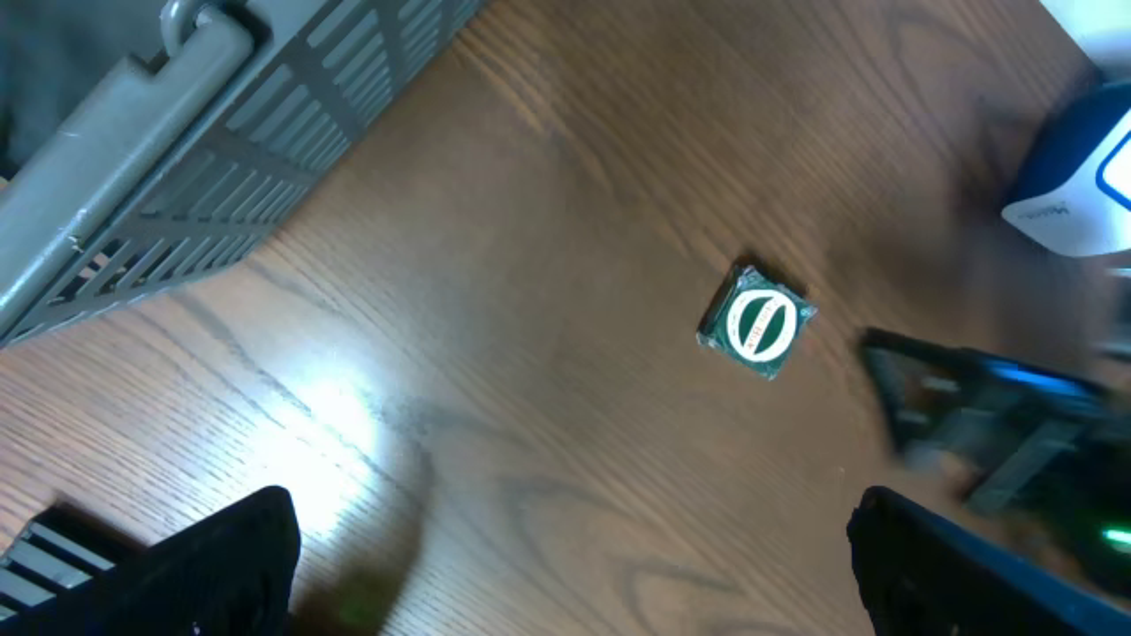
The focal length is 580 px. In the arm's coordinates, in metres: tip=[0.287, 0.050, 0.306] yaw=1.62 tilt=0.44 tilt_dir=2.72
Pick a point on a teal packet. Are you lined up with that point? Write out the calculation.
Teal packet: pixel (755, 318)
Going straight down, the gripper lands at: (474, 337)
Error right in the picture ≈ 0.198 m
Error up in the picture ≈ 0.013 m
Picture right, in the arm's axes = (cos(yaw), sin(yaw)) = (cos(1.62), sin(1.62)) = (-0.049, 0.999)
Picture up, in the arm's axes = (-sin(yaw), cos(yaw)) = (-0.999, -0.049)
Move = error right × picture right + error up × picture up = 0.198 × (-0.049, 0.999) + 0.013 × (-0.999, -0.049) = (-0.023, 0.197) m
Goal = tip + move = (0.287, 0.050) + (-0.023, 0.197) = (0.264, 0.247) m
Distance to move = √((-0.023)² + 0.197²) = 0.198 m
Lined up (within 0.02 m)? 0.198 ≥ 0.02, so no
